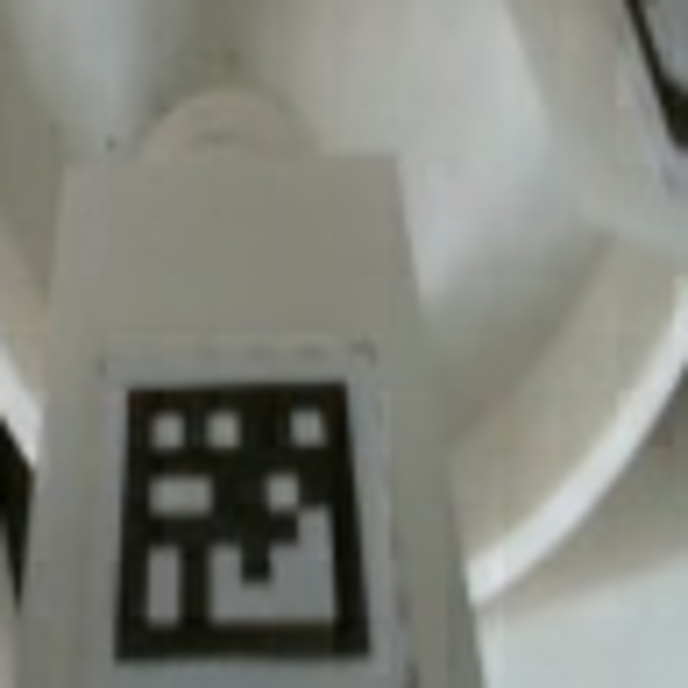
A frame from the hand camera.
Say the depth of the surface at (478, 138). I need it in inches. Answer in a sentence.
From the viewpoint of this photo, the surface at (478, 138) is 6.1 inches away.
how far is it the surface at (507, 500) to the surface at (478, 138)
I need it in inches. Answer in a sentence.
From the surface at (507, 500) to the surface at (478, 138) it is 1.1 inches.
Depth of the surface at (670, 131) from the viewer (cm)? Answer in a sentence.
The depth of the surface at (670, 131) is 11.4 centimetres.
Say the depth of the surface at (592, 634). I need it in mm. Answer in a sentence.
Relative to the camera, the surface at (592, 634) sits at a depth of 145 millimetres.
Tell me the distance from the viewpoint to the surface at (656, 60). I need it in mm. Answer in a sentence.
The range from the camera to the surface at (656, 60) is 111 millimetres.
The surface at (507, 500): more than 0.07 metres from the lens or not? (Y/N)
Y.
